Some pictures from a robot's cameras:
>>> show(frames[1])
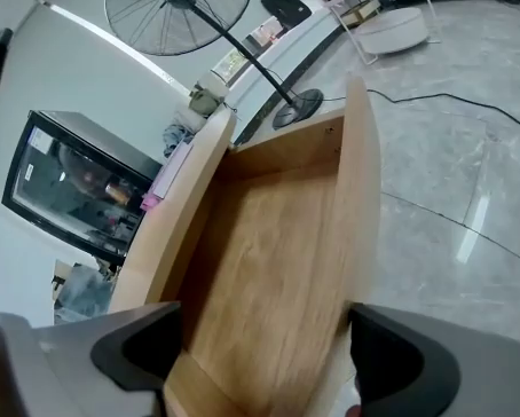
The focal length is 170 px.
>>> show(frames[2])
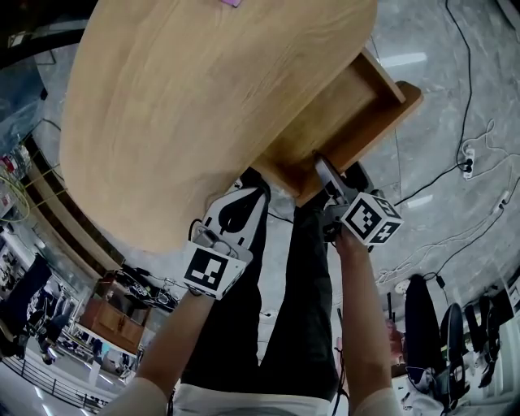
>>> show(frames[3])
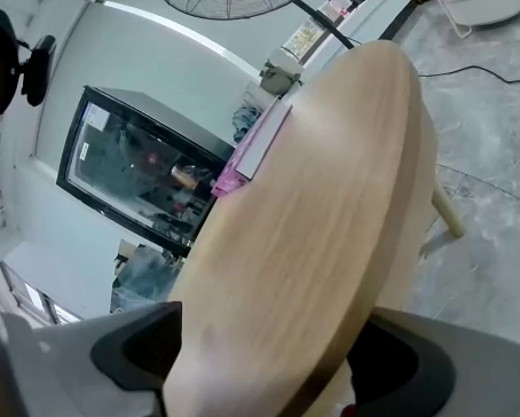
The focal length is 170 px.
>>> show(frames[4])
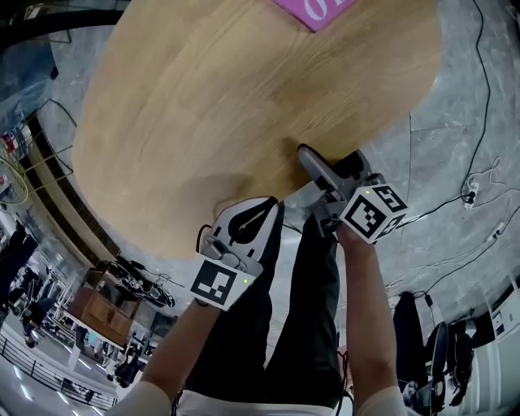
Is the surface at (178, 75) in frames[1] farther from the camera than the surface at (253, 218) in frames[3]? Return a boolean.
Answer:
True
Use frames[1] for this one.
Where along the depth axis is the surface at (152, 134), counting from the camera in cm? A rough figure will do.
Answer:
128 cm
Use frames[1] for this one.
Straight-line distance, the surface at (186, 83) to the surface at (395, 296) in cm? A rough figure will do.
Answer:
184 cm
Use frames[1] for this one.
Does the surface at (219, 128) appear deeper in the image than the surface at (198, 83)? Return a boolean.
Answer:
False
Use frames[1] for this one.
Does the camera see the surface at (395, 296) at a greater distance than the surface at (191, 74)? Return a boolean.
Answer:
False
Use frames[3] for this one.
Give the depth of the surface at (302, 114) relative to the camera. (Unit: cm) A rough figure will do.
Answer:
20 cm
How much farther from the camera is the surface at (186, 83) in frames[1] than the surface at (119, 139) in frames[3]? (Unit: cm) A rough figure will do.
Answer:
80 cm
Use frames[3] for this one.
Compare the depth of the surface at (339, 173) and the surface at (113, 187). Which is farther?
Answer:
The surface at (113, 187)
